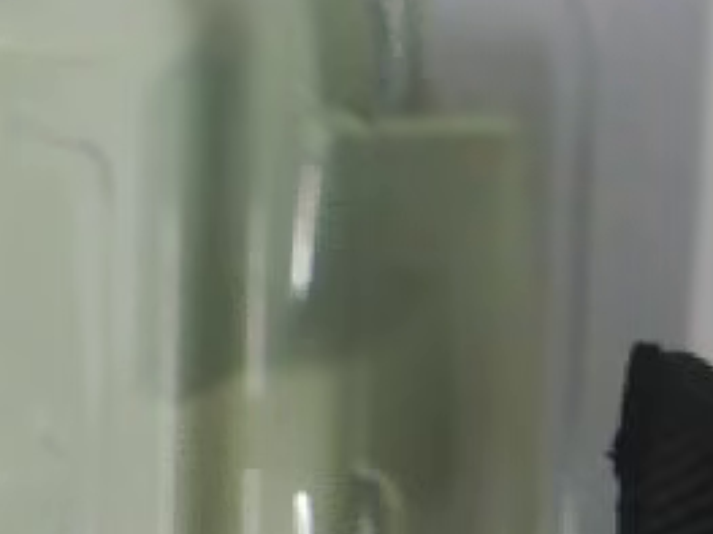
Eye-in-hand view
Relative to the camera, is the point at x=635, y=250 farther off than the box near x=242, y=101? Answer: yes
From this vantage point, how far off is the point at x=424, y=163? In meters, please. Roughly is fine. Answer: 0.12 m
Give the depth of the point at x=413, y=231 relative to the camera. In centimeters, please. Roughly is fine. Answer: 12 cm
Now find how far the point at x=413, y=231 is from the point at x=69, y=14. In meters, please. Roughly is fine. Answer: 0.05 m
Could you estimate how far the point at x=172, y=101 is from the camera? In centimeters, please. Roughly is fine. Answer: 13 cm
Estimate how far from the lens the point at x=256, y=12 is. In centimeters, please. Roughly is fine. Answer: 12 cm
